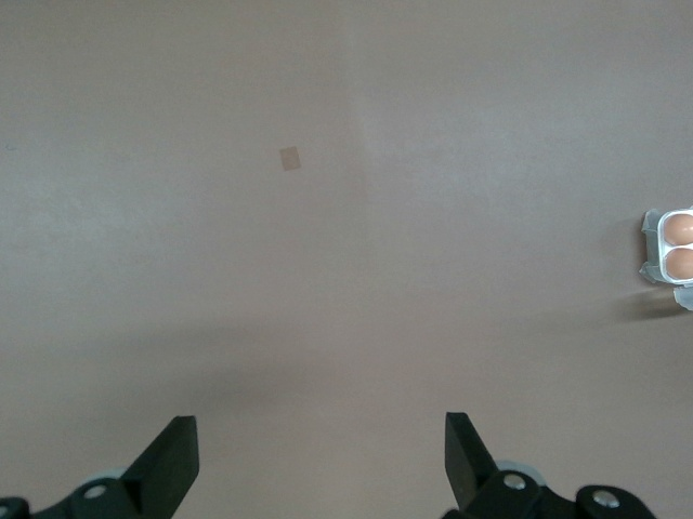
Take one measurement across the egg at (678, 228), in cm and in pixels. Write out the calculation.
Actual span ≈ 4.0 cm
Edge pixels: (678, 214), (678, 244)
Span in the image = 244 - 214 = 30 px
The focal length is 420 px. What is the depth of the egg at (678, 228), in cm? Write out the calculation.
Distance = focal length · actual span / span in the image = 420 · 4.0 / 30 = 56.0 cm
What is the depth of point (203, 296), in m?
0.574
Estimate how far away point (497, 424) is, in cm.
59.6
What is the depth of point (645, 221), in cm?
57.7
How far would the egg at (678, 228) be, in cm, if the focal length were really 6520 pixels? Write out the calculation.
Distance = focal length · actual span / span in the image = 6520 · 4.0 / 30 = 869.3 cm
